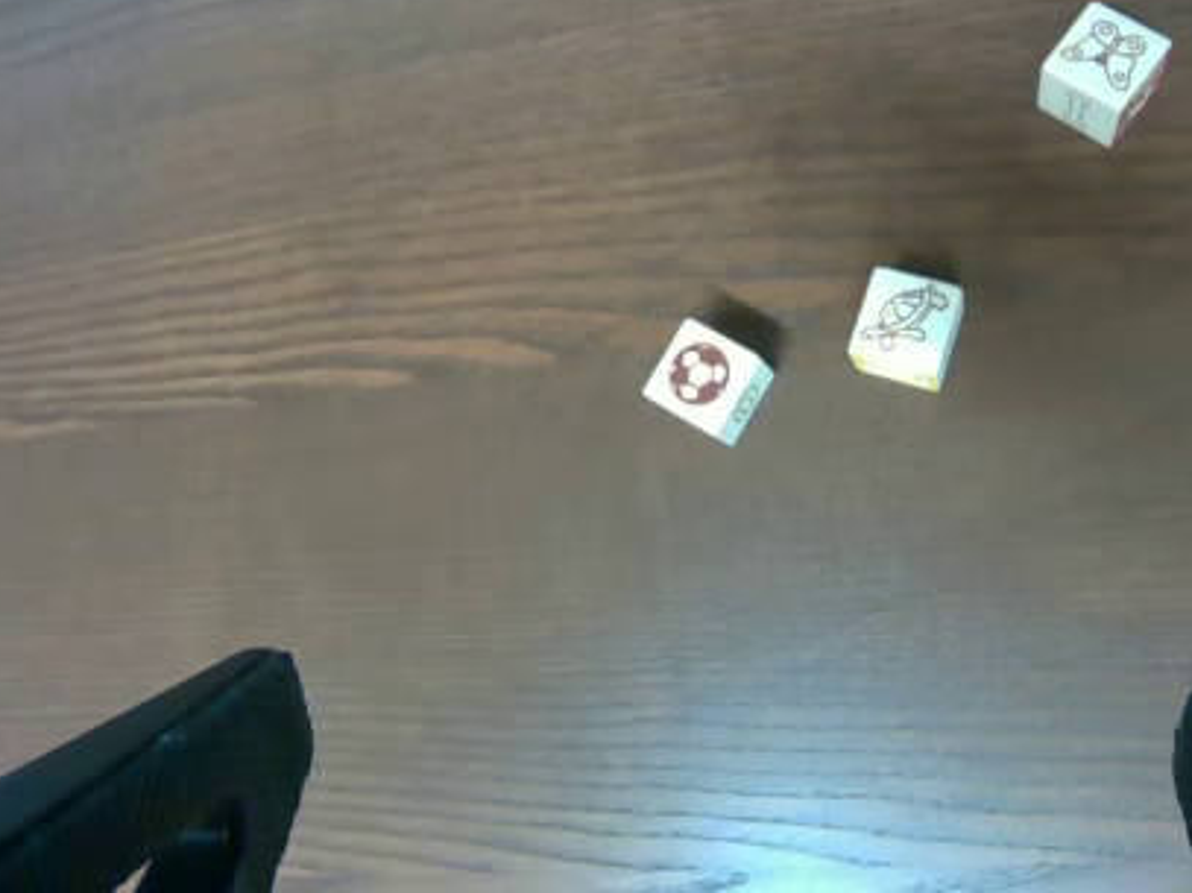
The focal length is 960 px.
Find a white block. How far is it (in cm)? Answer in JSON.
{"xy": [710, 382], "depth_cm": 31.5}
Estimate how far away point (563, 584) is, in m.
0.345
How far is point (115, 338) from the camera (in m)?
0.420
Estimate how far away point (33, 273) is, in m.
0.440
